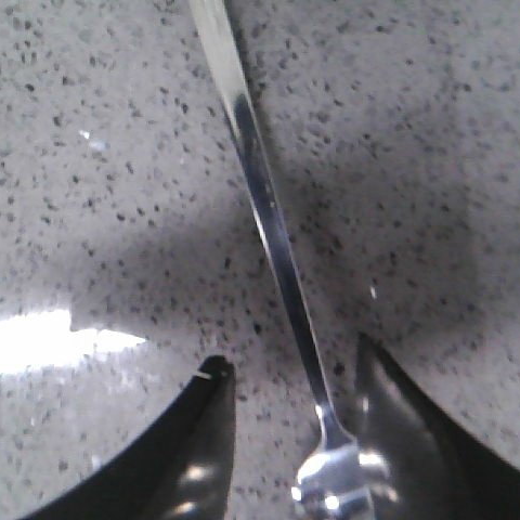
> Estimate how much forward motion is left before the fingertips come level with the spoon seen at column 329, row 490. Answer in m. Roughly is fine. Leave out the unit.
0.03
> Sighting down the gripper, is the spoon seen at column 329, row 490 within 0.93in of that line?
no
